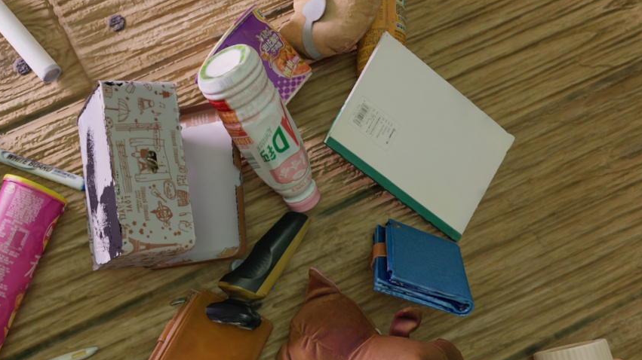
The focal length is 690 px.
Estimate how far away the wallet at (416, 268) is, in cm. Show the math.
Endpoints: (371, 261), (471, 291)
True size ≈ 11.3 cm
Apparent size = √((471 − 371)² + (291 − 261)²) = 104 px
Distance from the camera = focal length × true size / apparent size = 690 × 11.3 / 104 = 75.0 cm
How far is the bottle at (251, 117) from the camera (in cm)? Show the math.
Endpoints: (219, 50), (305, 212)
True size ≈ 19.6 cm
Apparent size = √((305 − 219)² + (212 − 50)²) = 183 px
Distance from the camera = focal length × true size / apparent size = 690 × 19.6 / 183 = 73.9 cm
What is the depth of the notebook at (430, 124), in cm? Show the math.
Endpoints: (354, 84), (488, 187)
True size ≈ 19.3 cm
Apparent size = √((488 − 354)² + (187 − 84)²) = 169 px
Distance from the camera = focal length × true size / apparent size = 690 × 19.3 / 169 = 78.8 cm
